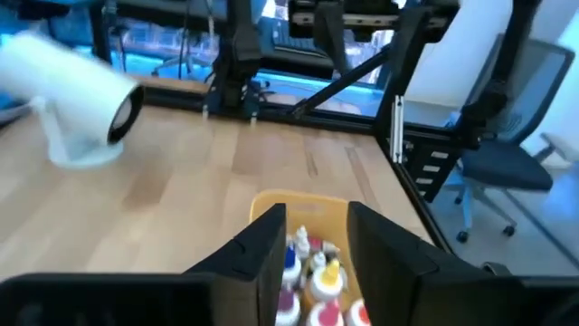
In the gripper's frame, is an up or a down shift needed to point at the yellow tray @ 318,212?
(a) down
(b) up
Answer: a
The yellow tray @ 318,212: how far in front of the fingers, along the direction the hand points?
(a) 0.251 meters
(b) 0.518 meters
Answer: a
